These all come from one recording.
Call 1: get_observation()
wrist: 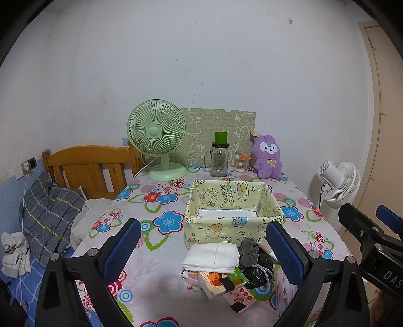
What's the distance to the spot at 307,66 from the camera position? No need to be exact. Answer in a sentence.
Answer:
The spot at 307,66 sits 542 mm from the camera.
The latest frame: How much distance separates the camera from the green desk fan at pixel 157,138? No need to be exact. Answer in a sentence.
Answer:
The camera depth at the green desk fan at pixel 157,138 is 505 mm.
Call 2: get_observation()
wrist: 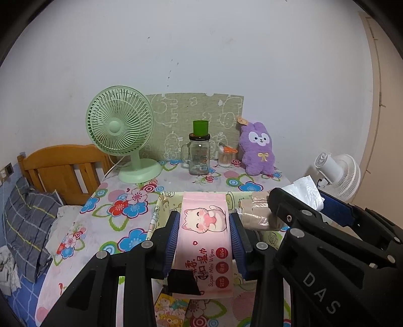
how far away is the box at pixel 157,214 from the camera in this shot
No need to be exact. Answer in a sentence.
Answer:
Looking through the camera, the box at pixel 157,214 is about 245 mm away.
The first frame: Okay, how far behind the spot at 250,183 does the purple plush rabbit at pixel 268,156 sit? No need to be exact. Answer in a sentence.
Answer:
Depth-wise, the purple plush rabbit at pixel 268,156 exceeds the spot at 250,183 by 244 mm.
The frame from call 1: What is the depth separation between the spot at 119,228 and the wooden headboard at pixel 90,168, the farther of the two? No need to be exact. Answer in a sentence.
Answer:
The depth gap between the spot at 119,228 and the farther wooden headboard at pixel 90,168 is 406 mm.
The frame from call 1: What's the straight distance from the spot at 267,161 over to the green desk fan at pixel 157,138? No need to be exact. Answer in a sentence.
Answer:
The spot at 267,161 and the green desk fan at pixel 157,138 sit about 459 mm from each other.
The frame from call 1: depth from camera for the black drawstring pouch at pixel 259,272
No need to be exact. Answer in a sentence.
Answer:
The z-distance from the camera to the black drawstring pouch at pixel 259,272 is 221 mm.
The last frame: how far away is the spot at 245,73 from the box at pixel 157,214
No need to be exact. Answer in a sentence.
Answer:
The real-world distance between the box at pixel 157,214 and the spot at 245,73 is approximately 593 mm.
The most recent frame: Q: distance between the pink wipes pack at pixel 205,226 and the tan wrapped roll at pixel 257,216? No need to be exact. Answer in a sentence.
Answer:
The segment joining the pink wipes pack at pixel 205,226 and the tan wrapped roll at pixel 257,216 has a length of 45 mm.
